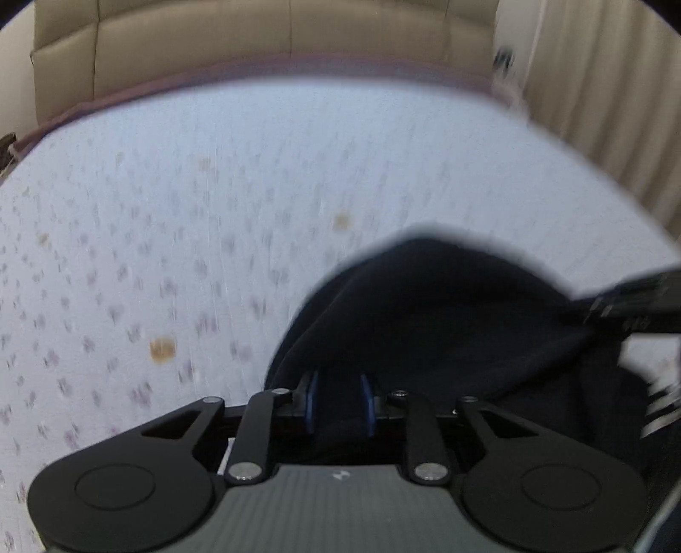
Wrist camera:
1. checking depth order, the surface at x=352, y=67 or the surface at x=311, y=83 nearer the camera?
Closer: the surface at x=311, y=83
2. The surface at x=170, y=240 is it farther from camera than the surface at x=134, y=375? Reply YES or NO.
YES.
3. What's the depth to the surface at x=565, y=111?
Depth: 115.5 cm.
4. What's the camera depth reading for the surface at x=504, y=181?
Approximately 44.0 cm.
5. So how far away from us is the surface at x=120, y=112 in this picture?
It's about 54.1 cm away.
